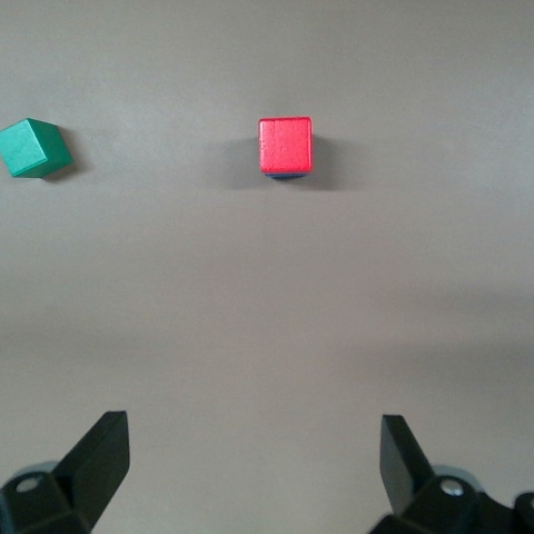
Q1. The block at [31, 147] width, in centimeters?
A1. It's about 6.6 centimeters across.

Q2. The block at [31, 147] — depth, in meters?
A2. It's roughly 0.467 meters from the lens.

